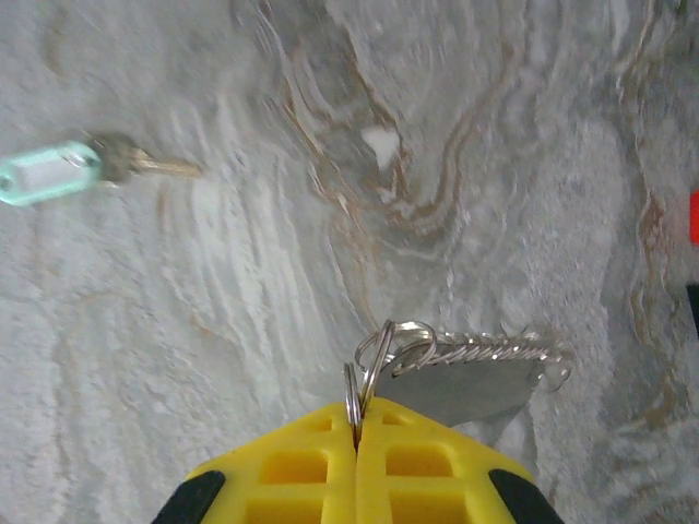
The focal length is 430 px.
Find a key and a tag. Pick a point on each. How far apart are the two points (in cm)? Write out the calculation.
Key: at (122, 157), depth ≈ 20.4 cm
Tag: at (47, 174), depth ≈ 19.8 cm
Offset across the image ≈ 3.4 cm
Depth offset = 20.4 − 19.8 = 0.6 cm
Total distance = √(offset across the image² + depth offset²) = √(3.4² + 0.6²) = 3.5 cm
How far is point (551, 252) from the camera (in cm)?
22.2
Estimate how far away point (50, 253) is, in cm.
19.5
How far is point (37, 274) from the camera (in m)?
0.193
